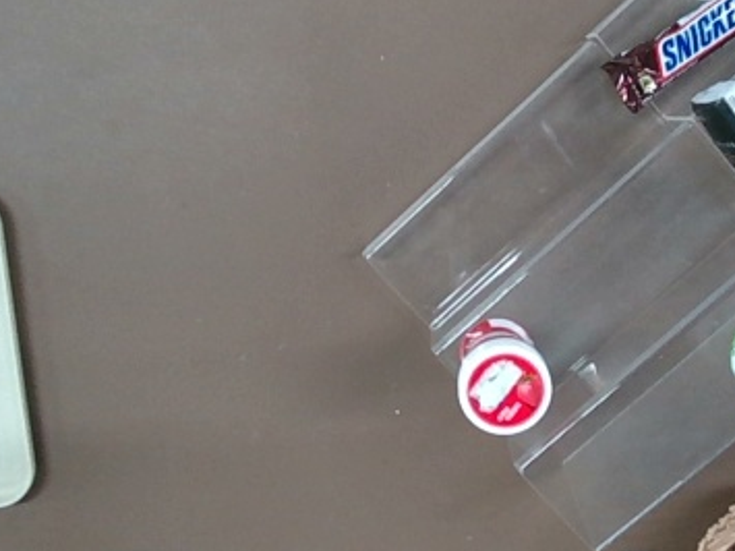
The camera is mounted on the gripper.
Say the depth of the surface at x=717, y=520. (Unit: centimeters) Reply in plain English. The distance between the lens and the surface at x=717, y=520 is 62.6cm.
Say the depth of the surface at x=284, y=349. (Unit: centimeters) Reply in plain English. The distance between the lens and the surface at x=284, y=349 is 65.0cm.
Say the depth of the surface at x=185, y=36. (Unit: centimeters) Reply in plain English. The distance between the lens and the surface at x=185, y=36 is 61.8cm.
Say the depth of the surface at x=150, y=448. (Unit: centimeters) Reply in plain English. The distance between the lens and the surface at x=150, y=448 is 67.6cm.
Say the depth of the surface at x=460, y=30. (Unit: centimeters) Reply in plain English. The distance between the lens and the surface at x=460, y=30 is 59.6cm.
